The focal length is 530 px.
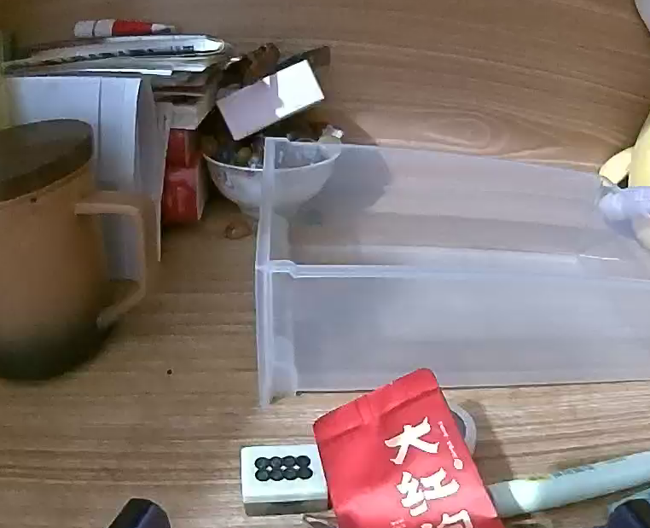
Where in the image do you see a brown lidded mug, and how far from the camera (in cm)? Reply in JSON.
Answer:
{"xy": [31, 248], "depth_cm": 21.2}

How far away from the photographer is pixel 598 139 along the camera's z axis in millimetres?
476

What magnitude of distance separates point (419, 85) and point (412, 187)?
0.135m

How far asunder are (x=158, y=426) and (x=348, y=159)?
21.1 cm

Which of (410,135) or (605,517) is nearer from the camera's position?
(605,517)

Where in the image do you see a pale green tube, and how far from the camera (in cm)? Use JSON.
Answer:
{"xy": [577, 478], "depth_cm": 19.5}

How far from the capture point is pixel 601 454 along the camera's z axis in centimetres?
22.5

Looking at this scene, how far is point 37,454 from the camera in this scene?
8.18 inches

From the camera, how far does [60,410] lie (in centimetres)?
23.2

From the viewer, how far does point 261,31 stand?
410 millimetres

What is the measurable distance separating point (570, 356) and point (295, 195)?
208 millimetres

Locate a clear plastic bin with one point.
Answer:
(475, 282)

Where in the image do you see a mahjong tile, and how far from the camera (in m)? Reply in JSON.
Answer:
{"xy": [283, 478], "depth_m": 0.191}

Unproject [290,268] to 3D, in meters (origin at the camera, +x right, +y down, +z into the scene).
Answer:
(-0.014, 0.002, 0.208)

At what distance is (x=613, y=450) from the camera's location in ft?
0.743

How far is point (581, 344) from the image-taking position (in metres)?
0.249

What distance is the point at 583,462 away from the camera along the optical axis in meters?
0.220

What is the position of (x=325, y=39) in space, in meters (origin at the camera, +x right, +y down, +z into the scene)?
(-0.004, -0.192, 0.418)

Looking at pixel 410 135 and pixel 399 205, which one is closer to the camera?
pixel 399 205

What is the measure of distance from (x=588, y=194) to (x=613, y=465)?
24.0 cm

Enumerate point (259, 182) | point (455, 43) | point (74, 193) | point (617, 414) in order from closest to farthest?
point (74, 193) → point (617, 414) → point (259, 182) → point (455, 43)
